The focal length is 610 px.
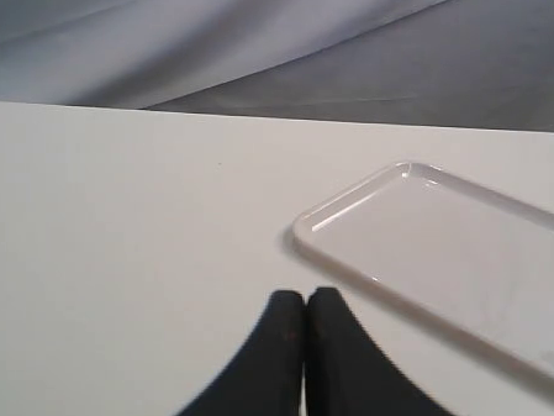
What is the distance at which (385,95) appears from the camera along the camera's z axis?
3.963 ft

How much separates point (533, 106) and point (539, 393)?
997 mm

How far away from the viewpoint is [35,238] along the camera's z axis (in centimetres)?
47.8

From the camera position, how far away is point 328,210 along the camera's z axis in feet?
1.700

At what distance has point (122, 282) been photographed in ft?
1.431

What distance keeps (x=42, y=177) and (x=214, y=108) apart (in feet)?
2.171

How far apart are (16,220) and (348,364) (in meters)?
0.464

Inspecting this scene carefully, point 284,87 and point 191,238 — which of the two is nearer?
point 191,238

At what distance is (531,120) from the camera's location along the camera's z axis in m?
1.242

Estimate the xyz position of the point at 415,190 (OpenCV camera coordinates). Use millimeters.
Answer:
(130, -16, 566)

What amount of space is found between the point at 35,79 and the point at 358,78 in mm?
585

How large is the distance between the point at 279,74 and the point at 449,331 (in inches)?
33.56

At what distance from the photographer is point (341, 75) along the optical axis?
118.2 centimetres

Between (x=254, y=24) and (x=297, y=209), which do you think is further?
(x=254, y=24)

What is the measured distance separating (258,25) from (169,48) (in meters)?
0.171

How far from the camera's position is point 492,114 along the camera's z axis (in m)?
1.234

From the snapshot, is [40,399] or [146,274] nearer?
[40,399]

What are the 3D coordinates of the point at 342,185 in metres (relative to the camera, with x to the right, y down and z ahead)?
(0.062, -0.021, 0.568)

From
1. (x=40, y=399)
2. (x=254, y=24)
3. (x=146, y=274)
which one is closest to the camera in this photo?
(x=40, y=399)

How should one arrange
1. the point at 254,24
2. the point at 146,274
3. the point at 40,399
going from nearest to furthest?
the point at 40,399
the point at 146,274
the point at 254,24

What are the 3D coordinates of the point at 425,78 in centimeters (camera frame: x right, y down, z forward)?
(29.4, -25.7, 119.1)

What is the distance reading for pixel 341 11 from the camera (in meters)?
1.115

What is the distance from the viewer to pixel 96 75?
1.052 m
